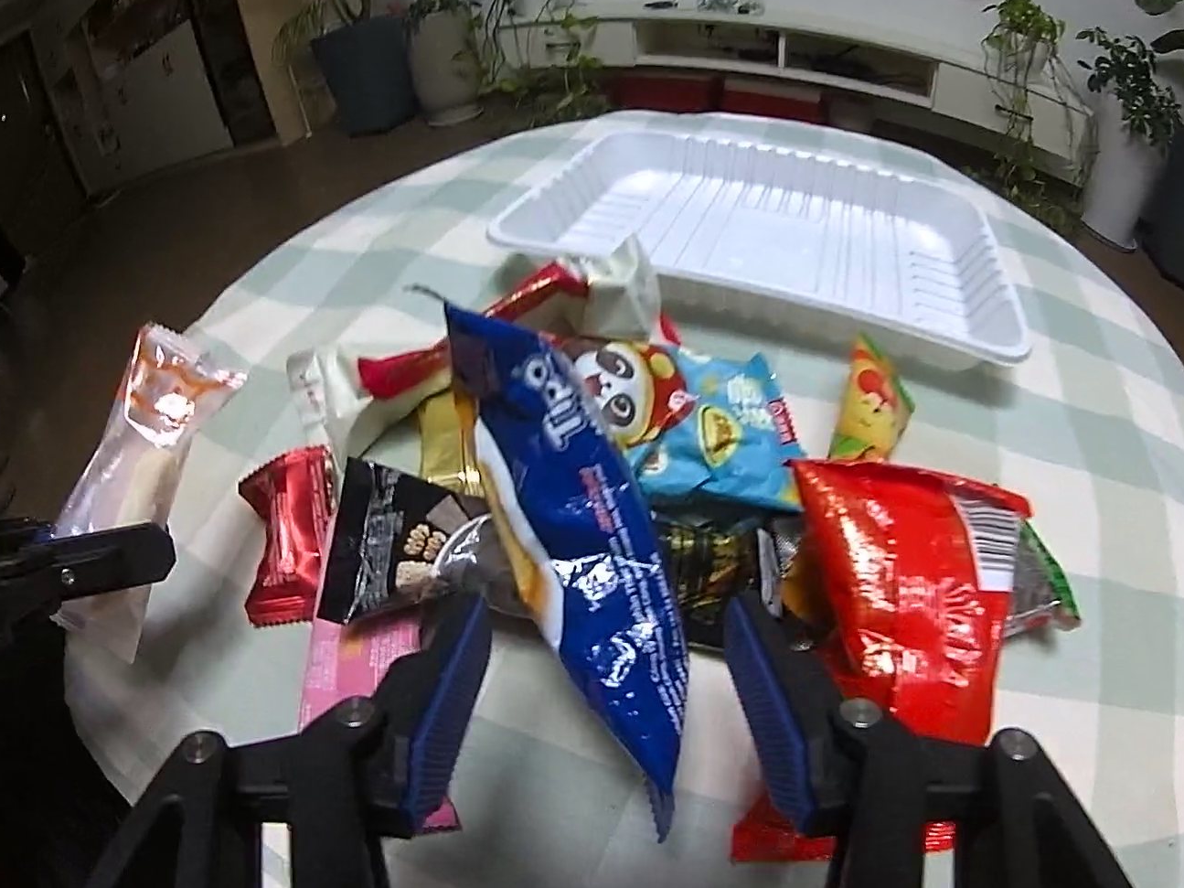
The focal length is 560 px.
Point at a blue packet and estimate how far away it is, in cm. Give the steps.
Position in the image: (570, 516)
Edge pixels: (517, 586), (654, 535)
Size in pixels = √((654 - 517)² + (586 - 535)²) = 146 px
Physical size ≈ 3.2 cm
Depth = focal length × physical size / size in pixels = 560 × 3.2 / 146 = 12.3 cm
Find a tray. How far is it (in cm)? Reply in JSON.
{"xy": [815, 243], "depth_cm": 31.5}
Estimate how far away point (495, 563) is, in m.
0.145
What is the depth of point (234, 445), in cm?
23.7
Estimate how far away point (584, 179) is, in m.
0.355
